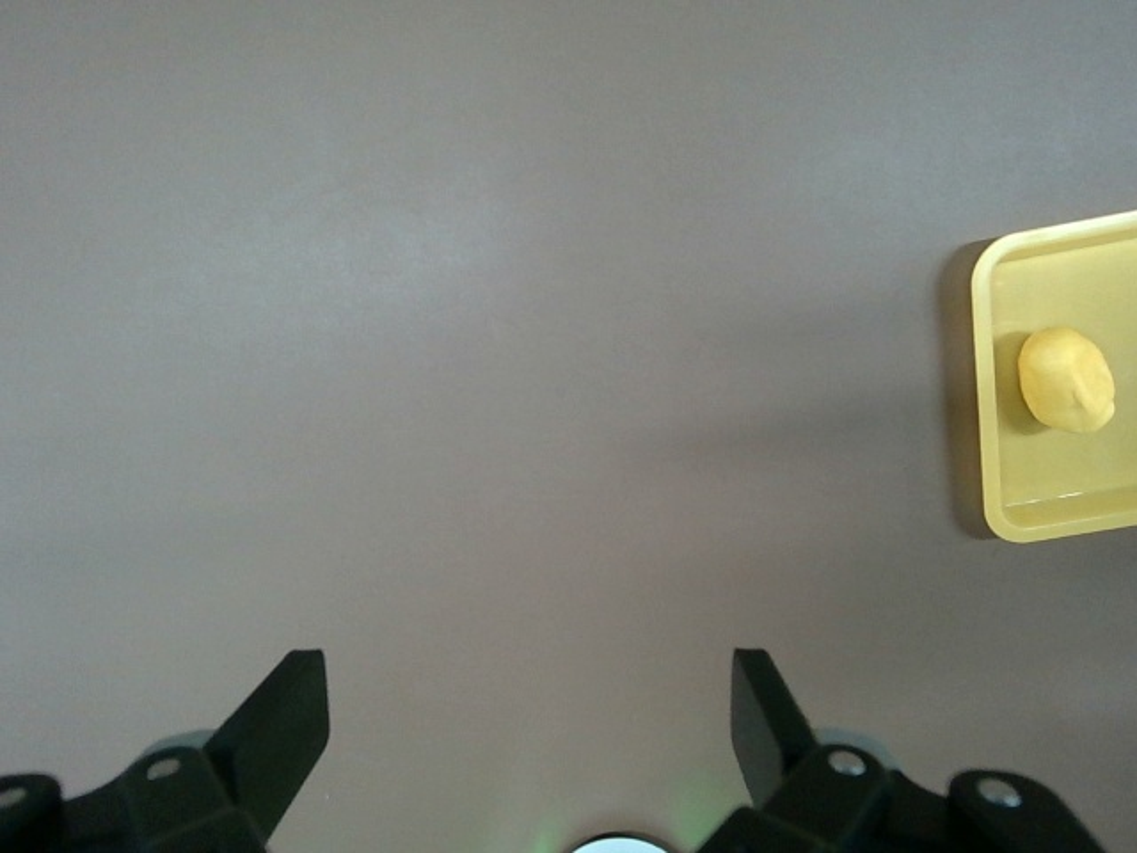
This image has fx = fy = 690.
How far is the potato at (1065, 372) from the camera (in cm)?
55.6
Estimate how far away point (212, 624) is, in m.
0.666
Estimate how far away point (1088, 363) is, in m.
0.534
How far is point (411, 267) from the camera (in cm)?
58.6
